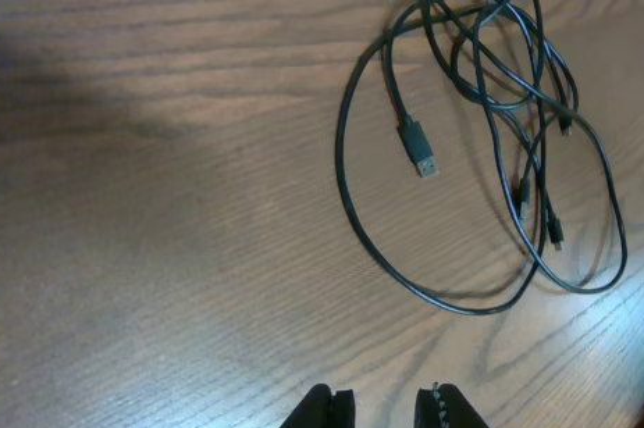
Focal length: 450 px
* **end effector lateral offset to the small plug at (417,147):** Right: 23 mm.
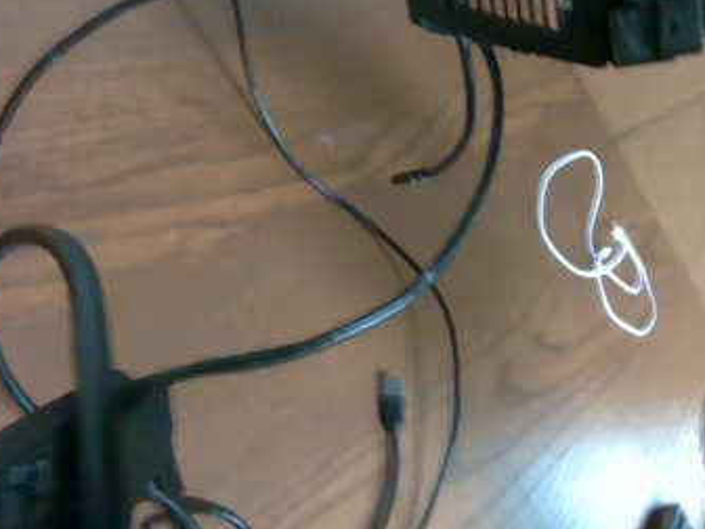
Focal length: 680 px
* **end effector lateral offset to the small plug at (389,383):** Left: 37 mm.
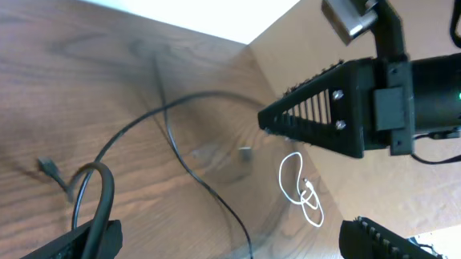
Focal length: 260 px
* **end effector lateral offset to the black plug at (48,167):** Left: 198 mm.
